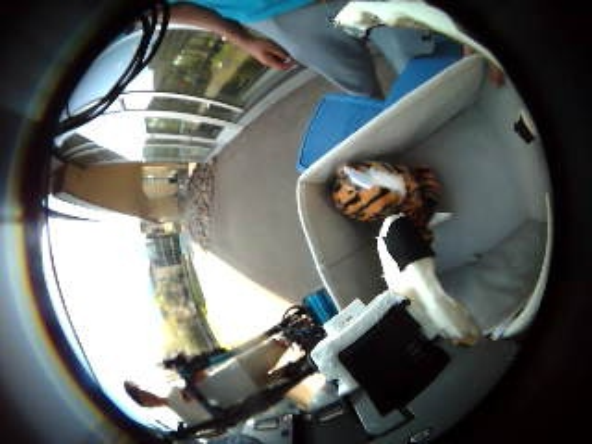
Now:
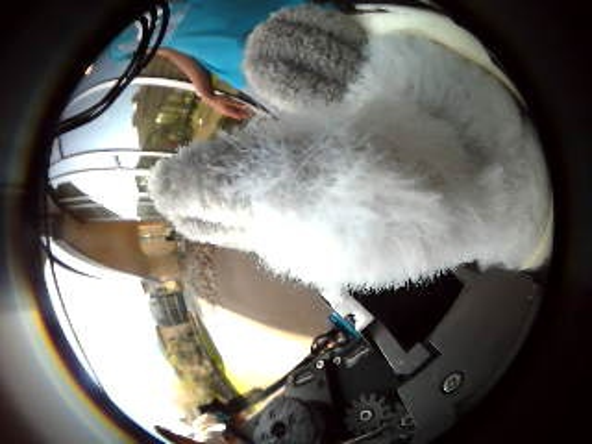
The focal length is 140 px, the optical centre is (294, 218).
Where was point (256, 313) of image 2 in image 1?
[242, 265]
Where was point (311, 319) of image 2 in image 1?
[293, 281]
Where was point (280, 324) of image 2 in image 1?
[262, 281]
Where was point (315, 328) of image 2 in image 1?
[294, 291]
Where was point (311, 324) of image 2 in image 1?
[292, 287]
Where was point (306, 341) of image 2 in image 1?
[283, 303]
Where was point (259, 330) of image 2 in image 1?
[243, 282]
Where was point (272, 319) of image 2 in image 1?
[257, 274]
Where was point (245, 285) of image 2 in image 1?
[237, 237]
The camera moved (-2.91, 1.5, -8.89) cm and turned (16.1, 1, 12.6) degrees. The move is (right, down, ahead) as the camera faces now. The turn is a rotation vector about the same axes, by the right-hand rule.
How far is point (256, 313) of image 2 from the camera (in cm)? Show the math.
In image 1: (242, 265)
Lens distortion: too large to triangulate
Estimated depth ≈ 225.3 cm
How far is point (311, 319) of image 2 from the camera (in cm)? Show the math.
In image 1: (293, 281)
Lens distortion: too large to triangulate
Estimated depth ≈ 142.6 cm
